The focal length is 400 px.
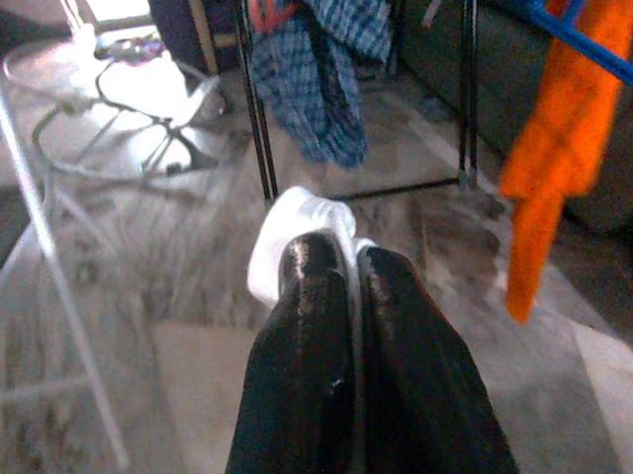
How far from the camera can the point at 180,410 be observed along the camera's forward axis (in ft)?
2.302

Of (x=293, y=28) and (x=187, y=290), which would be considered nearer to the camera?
(x=293, y=28)

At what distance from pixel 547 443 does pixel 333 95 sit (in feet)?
2.081

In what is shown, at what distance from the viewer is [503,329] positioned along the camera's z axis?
78.1 centimetres

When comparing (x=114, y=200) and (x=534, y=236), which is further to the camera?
(x=114, y=200)

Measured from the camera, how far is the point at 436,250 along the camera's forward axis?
3.045 feet

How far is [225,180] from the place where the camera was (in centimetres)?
116.1

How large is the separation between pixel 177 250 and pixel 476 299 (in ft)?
2.275

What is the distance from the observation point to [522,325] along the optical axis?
785 mm

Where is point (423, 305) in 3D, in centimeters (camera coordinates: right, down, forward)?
(1.8, 1.2, 6.8)

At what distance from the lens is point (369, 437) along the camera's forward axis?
64 mm

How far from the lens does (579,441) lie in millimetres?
635

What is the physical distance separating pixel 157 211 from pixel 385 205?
0.609 metres

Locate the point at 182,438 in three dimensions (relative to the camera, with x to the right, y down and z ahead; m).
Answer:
(-0.229, 0.342, 0.666)

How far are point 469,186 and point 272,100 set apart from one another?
2.395 ft

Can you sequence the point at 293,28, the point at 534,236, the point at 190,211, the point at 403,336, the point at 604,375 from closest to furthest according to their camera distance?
the point at 403,336 < the point at 293,28 < the point at 534,236 < the point at 604,375 < the point at 190,211

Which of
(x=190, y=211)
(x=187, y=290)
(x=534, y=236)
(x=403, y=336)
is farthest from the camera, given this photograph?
(x=190, y=211)

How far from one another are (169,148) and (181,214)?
0.329 meters

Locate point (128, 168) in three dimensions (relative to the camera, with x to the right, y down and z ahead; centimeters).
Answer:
(-58.8, -21.0, 122.6)

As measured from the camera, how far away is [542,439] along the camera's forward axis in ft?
2.098

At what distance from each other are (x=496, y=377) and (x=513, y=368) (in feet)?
0.131

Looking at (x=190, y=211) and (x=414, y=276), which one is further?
(x=190, y=211)

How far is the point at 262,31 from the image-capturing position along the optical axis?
444 millimetres
